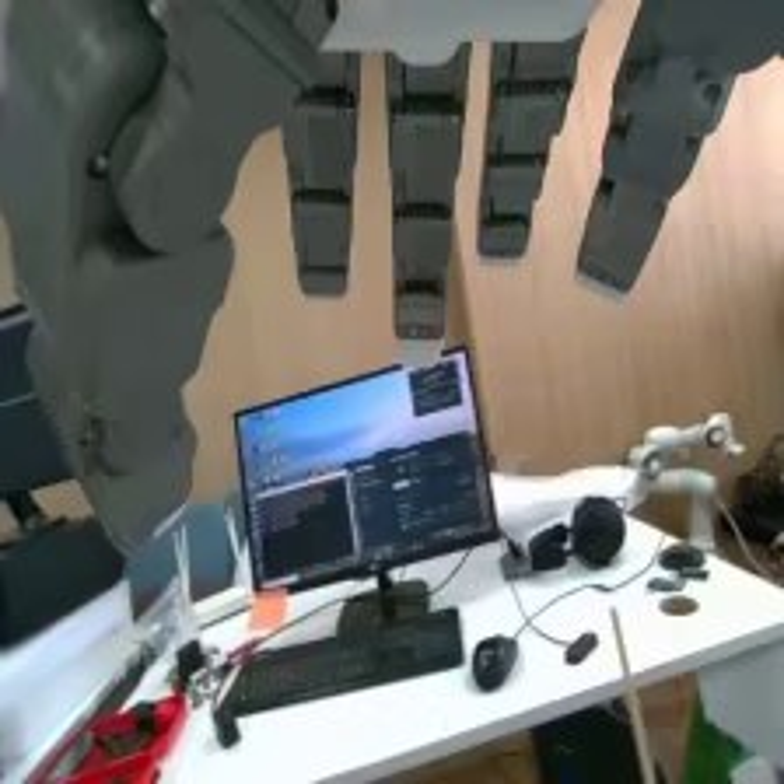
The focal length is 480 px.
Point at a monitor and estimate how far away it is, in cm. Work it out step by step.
Pixel: (379, 470)
Opposite edges: (246, 504), (480, 445)
Apparent size = sqrt((480 - 246)^2 + (504 - 445)^2) = 241 px
True size: about 51.9 cm
Distance = focal length * true size / apparent size = 480 * 51.9 / 241 = 103.4 cm
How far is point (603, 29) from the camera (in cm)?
277.7
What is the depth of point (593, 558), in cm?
97.2
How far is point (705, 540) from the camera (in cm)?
242.1
